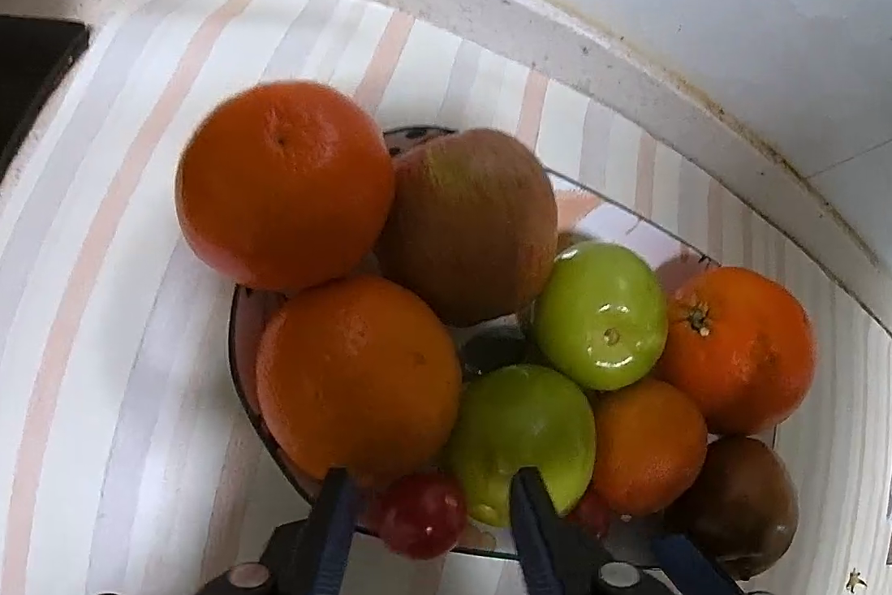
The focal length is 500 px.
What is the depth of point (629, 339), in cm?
16.1
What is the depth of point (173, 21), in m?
0.180
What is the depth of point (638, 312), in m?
0.160
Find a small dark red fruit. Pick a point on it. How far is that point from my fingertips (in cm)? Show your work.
Where the fingertips would meet: pixel (426, 478), depth ≈ 13.1 cm
Small dark red fruit: pixel (423, 508), depth ≈ 13.9 cm
Forward = object depth − fingertip depth = 13.9 − 13.1 = 0.8 cm
Right of the fingertips ≈ -0.1 cm
Down from the fingertips ≈ 1.1 cm
Total distance = √(forward² + right² + down²) = √(0.8² + (-0.1)² + 1.1²) = 1.4 cm
